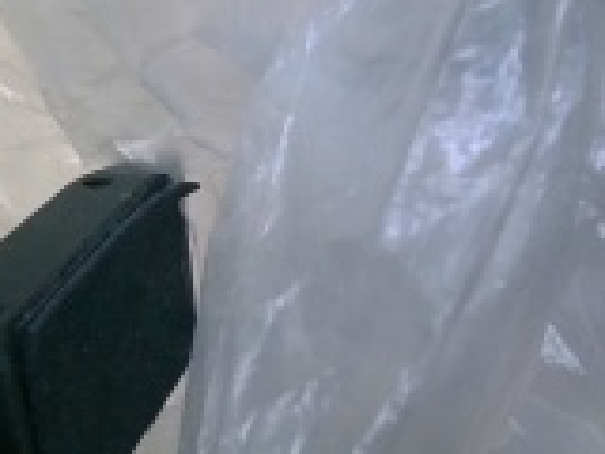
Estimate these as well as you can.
| camera range to point (x=92, y=384) | 8.3 centimeters |
| direct distance point (x=92, y=384)–point (x=103, y=240) | 1.4 centimeters |
| range point (x=28, y=327) to point (x=69, y=368) | 0.7 centimeters |
| farther of point (x=1, y=115) and point (x=103, y=240) | point (x=1, y=115) |
| point (x=1, y=115) to point (x=28, y=380) straight line | 12.7 centimeters |
